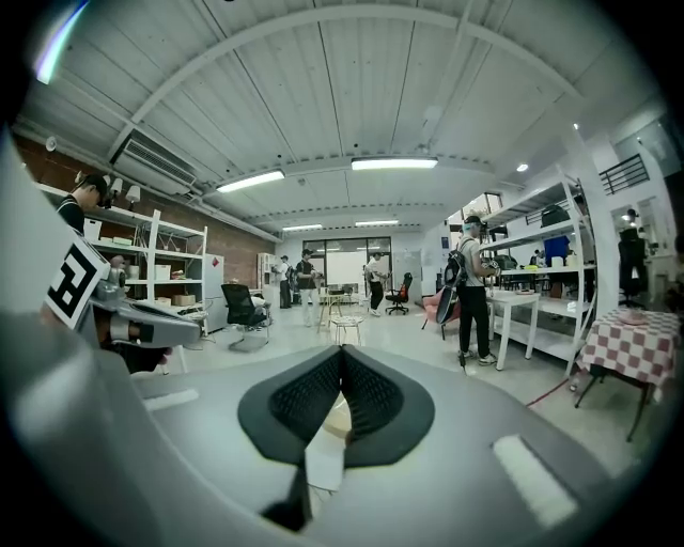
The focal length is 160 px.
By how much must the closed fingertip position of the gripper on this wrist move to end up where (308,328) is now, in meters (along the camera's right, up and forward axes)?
(-0.686, -1.260, 3.006)

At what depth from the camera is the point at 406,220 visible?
4873mm

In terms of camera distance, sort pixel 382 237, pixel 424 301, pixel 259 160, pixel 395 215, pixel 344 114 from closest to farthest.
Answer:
pixel 344 114 → pixel 259 160 → pixel 424 301 → pixel 395 215 → pixel 382 237

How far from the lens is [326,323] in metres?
3.507

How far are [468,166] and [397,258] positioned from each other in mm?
3460

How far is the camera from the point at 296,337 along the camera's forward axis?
2659mm

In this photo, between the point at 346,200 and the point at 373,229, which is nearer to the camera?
the point at 346,200

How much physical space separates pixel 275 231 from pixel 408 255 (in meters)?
4.604

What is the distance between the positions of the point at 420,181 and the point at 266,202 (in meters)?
3.473

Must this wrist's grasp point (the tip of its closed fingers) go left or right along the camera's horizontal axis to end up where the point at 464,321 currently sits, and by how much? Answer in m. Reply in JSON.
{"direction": "right", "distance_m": 1.409}

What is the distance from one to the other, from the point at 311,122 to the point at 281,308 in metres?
4.946

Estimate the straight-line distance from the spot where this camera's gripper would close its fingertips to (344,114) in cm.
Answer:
229.9

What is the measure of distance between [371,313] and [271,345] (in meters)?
2.558

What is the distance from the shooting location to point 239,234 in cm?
414.0

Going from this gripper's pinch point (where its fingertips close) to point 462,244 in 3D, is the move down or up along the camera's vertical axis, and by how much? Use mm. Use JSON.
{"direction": "up", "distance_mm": 270}

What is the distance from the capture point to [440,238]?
203.81 inches

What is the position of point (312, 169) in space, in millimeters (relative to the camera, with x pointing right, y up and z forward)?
(-459, 1448, 2258)

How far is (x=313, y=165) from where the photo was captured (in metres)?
2.275

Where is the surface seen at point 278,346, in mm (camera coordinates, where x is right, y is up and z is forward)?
(-982, -1272, 2228)

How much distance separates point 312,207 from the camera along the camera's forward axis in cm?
407.8

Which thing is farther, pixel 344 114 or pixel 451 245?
pixel 451 245

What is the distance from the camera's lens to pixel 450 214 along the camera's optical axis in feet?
12.767

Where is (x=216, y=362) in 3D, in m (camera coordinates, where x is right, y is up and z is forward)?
(-1.603, -1.260, 1.560)

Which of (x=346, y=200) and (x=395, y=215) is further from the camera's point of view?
(x=395, y=215)

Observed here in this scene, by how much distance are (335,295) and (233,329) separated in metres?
2.236

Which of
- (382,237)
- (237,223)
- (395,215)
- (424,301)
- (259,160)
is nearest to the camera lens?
(259,160)

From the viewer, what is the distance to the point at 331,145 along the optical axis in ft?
6.683
